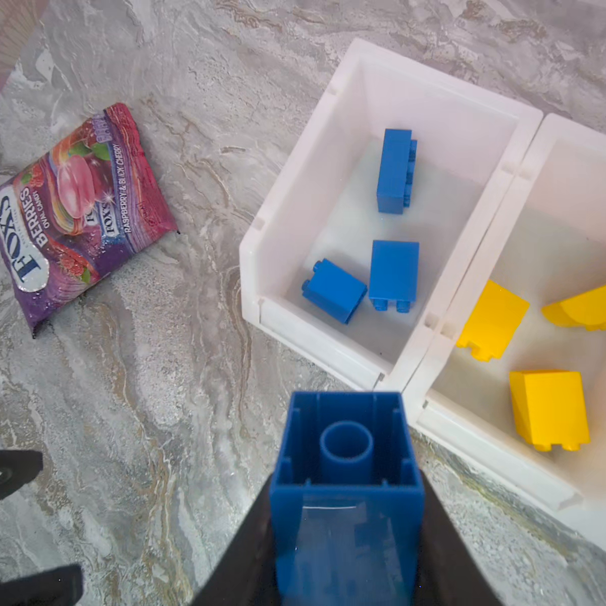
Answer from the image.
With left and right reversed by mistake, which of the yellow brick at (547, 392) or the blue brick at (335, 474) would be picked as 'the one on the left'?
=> The yellow brick.
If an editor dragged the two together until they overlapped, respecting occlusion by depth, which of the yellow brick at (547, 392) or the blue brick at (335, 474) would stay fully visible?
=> The blue brick.
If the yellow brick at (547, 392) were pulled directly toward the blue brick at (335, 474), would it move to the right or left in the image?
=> Left.
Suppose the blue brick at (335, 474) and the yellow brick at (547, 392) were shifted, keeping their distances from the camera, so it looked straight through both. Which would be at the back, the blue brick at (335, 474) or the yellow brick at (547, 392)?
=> The yellow brick.
